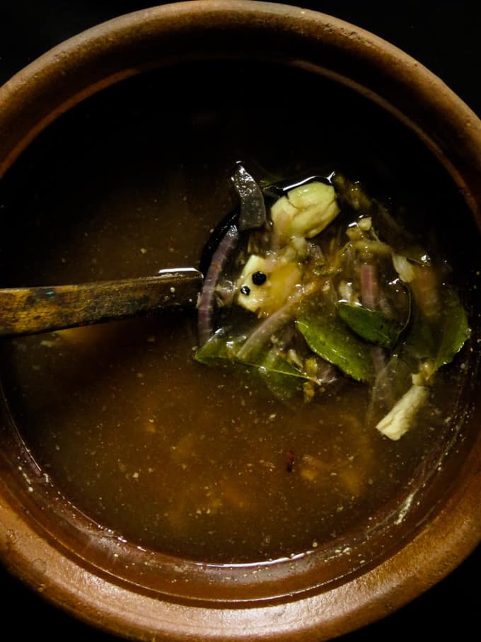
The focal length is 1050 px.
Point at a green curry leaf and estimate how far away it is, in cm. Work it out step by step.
Position in the image: (451, 328)
Edges: (446, 364), (455, 291)
Size in pixels = sqrt((455 - 446)^2 + (364 - 291)^2) = 74 px
Actual size: about 2.6 cm
Depth = focal length * actual size / size in pixels = 1050 * 2.6 / 74 = 36.9 cm
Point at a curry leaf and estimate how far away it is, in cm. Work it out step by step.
Position in the image: (260, 364)
Edges: (204, 345), (301, 383)
Size in pixels = sqrt((301 - 204)^2 + (383 - 345)^2) = 104 px
Actual size: about 3.8 cm
Depth = focal length * actual size / size in pixels = 1050 * 3.8 / 104 = 38.4 cm
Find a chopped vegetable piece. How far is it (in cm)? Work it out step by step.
Position in the image: (304, 211)
Edges: (274, 228), (335, 194)
Size in pixels = sqrt((335 - 274)^2 + (228 - 194)^2) = 70 px
Actual size: about 2.5 cm
Depth = focal length * actual size / size in pixels = 1050 * 2.5 / 70 = 37.5 cm
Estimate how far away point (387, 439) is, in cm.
37.9
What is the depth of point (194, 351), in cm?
37.6
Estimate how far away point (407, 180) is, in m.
0.368
